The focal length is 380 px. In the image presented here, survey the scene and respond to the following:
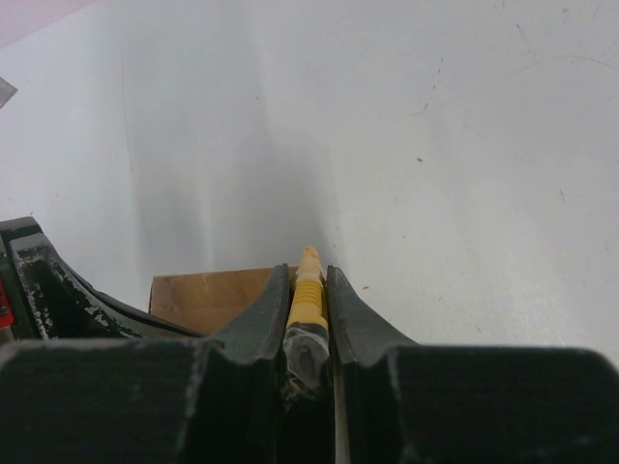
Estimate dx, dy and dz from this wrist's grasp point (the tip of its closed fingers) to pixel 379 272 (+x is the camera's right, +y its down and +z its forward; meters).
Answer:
(0.053, 0.013, 0.151)

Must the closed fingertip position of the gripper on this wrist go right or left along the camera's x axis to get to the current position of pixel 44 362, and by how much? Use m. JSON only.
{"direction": "left", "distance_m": 0.023}

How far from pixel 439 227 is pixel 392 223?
0.121 ft

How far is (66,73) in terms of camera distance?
0.469m

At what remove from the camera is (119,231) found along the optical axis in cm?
38.6

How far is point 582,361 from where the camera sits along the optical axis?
0.111 ft

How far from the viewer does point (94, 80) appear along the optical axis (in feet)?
1.480

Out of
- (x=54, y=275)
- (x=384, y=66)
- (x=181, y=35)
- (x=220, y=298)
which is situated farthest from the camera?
(x=181, y=35)

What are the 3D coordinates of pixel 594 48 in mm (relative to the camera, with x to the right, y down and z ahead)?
(218, -145, 291)

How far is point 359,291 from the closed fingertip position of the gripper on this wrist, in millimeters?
159

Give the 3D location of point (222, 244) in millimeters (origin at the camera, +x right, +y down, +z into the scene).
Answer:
(-83, 9, 348)

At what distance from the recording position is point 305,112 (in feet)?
1.161

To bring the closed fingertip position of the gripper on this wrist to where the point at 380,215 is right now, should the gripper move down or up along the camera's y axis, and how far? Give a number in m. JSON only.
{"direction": "up", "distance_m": 0.033}

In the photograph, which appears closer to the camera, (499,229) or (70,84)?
(499,229)

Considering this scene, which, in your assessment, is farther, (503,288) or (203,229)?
(203,229)

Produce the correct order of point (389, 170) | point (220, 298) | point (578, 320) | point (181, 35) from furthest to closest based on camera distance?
1. point (181, 35)
2. point (389, 170)
3. point (578, 320)
4. point (220, 298)

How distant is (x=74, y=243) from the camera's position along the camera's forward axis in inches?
15.77

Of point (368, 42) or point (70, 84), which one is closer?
point (368, 42)

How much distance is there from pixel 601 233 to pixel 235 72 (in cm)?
35.2

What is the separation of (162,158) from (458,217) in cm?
29.5

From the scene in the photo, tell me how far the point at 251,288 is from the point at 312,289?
0.113 meters

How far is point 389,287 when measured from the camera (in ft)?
0.968

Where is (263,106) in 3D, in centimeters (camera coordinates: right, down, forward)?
(-4.9, -12.5, 36.9)

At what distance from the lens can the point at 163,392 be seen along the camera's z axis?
3.2cm

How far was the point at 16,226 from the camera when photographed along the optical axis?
13.7 centimetres

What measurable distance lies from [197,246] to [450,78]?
10.61 inches

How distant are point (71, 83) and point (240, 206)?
11.93 inches
